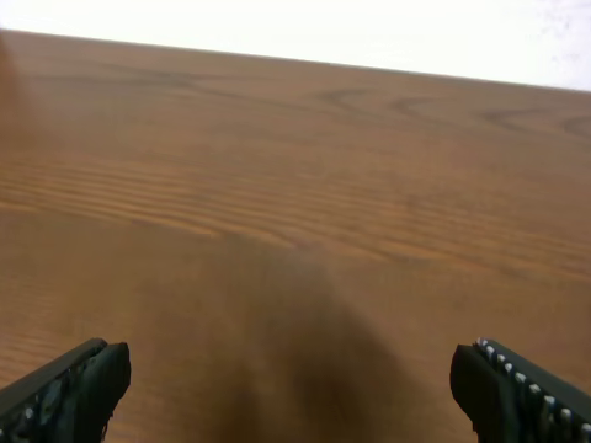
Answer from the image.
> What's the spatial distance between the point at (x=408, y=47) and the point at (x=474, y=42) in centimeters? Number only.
8.4
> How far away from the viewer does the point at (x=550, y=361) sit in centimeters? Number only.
25.9
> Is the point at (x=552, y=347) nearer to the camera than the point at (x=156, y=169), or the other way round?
point at (x=552, y=347)
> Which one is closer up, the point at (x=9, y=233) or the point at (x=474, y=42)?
point at (x=9, y=233)
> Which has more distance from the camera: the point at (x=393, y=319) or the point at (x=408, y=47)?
point at (x=408, y=47)
